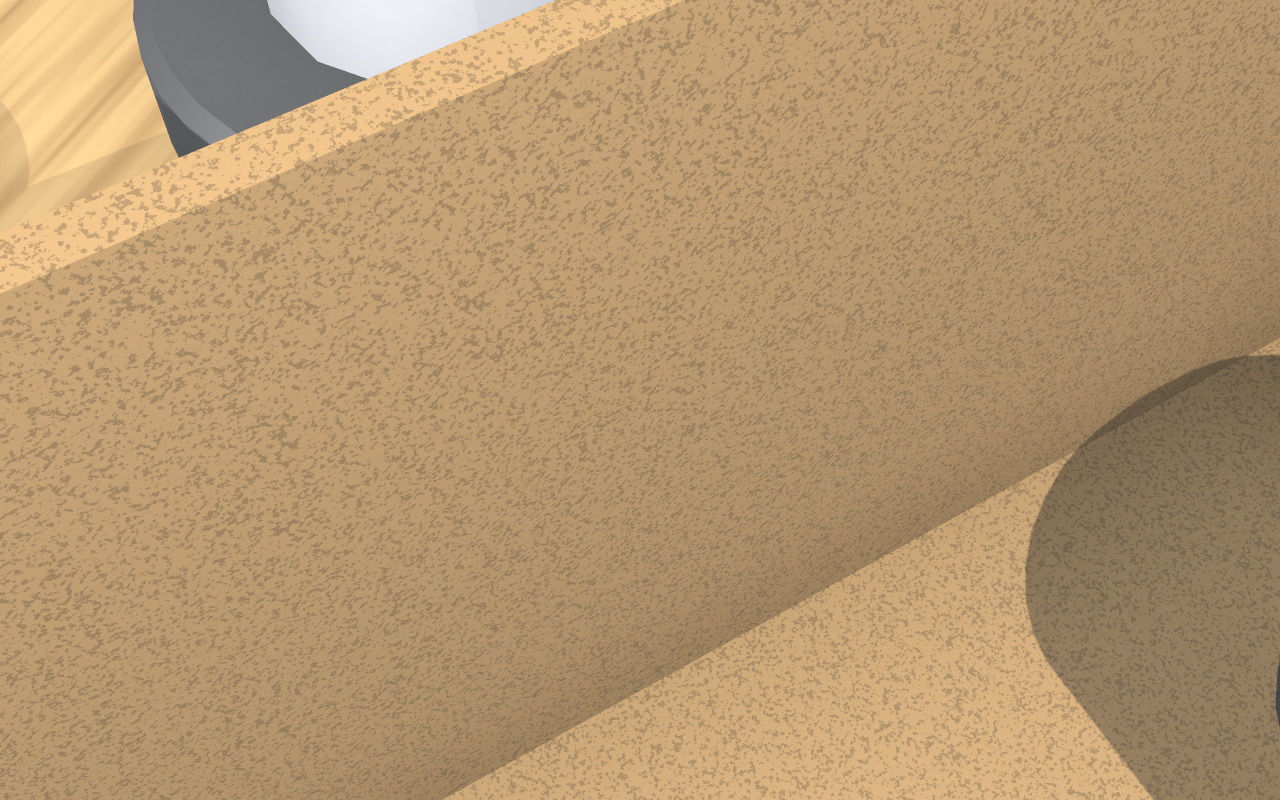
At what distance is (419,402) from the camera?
210 mm

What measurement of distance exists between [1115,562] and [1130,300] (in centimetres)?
5.7

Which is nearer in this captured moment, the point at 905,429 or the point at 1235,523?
the point at 905,429

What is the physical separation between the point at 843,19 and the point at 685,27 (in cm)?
2.3

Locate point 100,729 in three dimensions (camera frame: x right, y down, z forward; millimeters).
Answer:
(-71, 44, 227)

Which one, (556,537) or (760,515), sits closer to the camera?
(556,537)

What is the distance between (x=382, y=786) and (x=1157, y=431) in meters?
0.169

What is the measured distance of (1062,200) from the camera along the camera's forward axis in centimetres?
26.0

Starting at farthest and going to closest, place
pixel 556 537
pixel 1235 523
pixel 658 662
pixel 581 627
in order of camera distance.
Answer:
pixel 1235 523 > pixel 658 662 > pixel 581 627 > pixel 556 537

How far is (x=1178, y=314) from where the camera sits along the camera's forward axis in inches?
12.58

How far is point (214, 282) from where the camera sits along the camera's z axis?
17.4 cm

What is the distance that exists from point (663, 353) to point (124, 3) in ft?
0.817

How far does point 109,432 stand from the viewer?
0.183 metres

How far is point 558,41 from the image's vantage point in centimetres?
17.7

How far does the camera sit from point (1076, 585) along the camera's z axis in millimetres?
328

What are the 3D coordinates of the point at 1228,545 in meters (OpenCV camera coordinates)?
(0.114, 0.028, 0.332)

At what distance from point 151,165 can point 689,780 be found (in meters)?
0.192

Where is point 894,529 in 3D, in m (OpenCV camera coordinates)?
(0.048, 0.024, 0.325)

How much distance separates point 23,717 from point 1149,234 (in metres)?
0.189

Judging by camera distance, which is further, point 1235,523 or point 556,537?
point 1235,523

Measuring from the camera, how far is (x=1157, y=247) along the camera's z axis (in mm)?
292

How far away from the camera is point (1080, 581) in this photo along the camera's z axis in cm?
32.9

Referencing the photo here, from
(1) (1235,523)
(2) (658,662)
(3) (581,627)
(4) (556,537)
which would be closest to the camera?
(4) (556,537)
